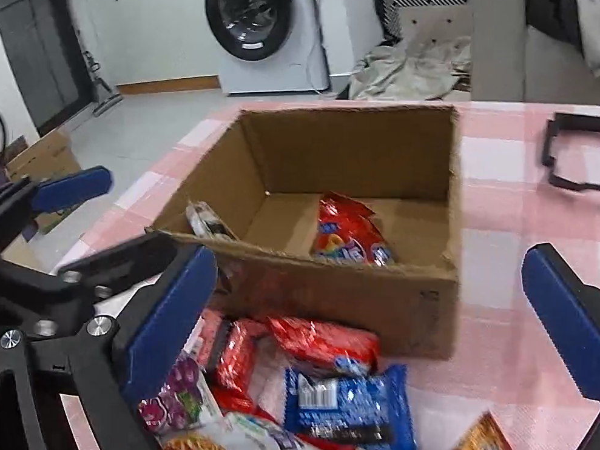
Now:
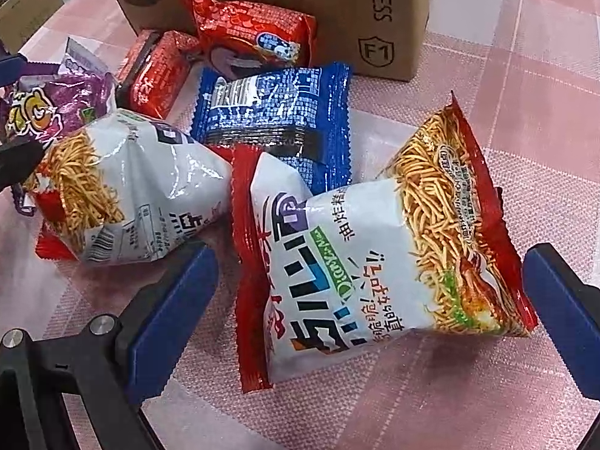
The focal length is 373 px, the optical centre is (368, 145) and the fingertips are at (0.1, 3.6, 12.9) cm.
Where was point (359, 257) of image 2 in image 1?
out of view
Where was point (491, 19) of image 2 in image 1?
[508, 276]
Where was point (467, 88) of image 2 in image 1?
[494, 356]
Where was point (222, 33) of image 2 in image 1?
[303, 354]
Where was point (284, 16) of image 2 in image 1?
[351, 338]
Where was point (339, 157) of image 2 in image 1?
[406, 436]
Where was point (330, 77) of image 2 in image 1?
[393, 381]
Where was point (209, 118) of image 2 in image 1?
[302, 414]
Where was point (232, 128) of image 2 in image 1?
[324, 425]
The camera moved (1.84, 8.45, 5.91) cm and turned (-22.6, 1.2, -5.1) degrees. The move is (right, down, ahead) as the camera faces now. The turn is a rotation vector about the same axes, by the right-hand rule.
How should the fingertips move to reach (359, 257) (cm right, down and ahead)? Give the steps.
In image 1: out of view, so can't triangulate
Depth ≈ 9.1 cm
Right of the camera = (x - centre x) * depth / focal length = (359 - 368) * 9.1 / 373 = -0.2 cm
Down from the camera = (y - centre y) * depth / focal length = (257 - 145) * 9.1 / 373 = 2.7 cm
From the fingertips = (right, down, depth) - fingertips = (-0.2, 2.7, 9.1) - (0.1, 3.6, 12.9) = (-0.3, -0.9, -3.8) cm
Between the fingers? maybe
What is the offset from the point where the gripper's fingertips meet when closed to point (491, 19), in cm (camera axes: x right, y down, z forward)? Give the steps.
In image 1: (508, 276)
Lens distortion: too large to triangulate
Depth ≈ 22.2 cm
Right of the camera ≈ 8.0 cm
Down from the camera ≈ -8.1 cm
From the fingertips = (right, down, depth) - fingertips = (8.0, -8.1, 22.2) - (0.1, 3.6, 12.9) = (7.9, -11.7, 9.3) cm
Between the fingers? no
